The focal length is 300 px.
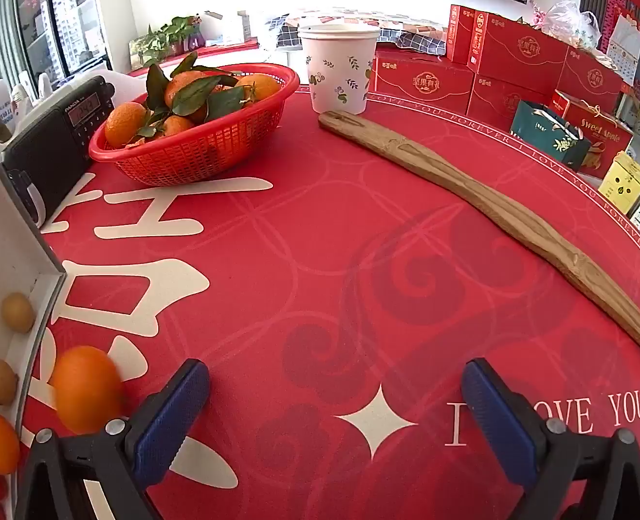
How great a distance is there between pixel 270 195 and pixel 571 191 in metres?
0.250

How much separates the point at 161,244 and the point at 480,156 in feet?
0.797

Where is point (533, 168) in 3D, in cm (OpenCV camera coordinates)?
(18.6, -8.4, 20.5)

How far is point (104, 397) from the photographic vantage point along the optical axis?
0.083 metres

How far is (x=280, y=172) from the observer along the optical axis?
196mm

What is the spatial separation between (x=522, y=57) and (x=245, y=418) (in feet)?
4.503

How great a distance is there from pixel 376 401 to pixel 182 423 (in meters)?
0.071

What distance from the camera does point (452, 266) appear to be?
14.1cm

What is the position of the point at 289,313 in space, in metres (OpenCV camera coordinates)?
(-0.014, 0.023, 0.129)

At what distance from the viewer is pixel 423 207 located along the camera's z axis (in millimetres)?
170

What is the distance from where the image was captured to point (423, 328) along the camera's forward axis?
0.397 feet

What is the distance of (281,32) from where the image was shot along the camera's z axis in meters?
1.040

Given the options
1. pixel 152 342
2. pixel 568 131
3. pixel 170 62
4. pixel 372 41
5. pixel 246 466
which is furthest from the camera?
pixel 170 62

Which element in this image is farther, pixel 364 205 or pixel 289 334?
pixel 364 205

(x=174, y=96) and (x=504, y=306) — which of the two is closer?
(x=504, y=306)

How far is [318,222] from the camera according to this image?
0.536 feet

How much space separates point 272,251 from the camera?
15.2 cm

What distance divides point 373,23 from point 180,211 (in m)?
1.346

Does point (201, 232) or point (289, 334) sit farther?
point (201, 232)

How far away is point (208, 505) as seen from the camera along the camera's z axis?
3.04 inches

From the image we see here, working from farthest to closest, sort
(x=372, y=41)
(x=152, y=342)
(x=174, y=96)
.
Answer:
1. (x=372, y=41)
2. (x=174, y=96)
3. (x=152, y=342)

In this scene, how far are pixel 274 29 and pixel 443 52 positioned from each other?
0.774 meters

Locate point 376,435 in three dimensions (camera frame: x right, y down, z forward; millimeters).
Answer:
(20, 64, 95)
